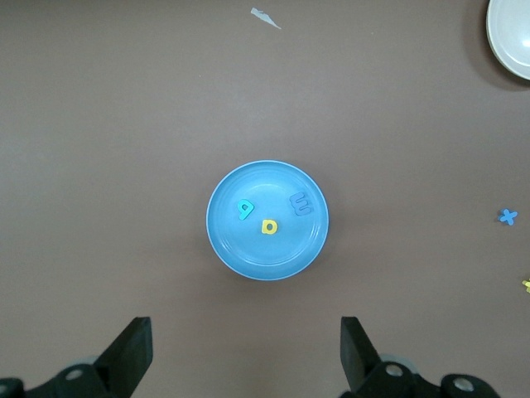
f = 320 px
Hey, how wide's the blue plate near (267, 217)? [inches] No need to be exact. 8
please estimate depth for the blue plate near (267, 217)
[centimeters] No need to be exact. 53
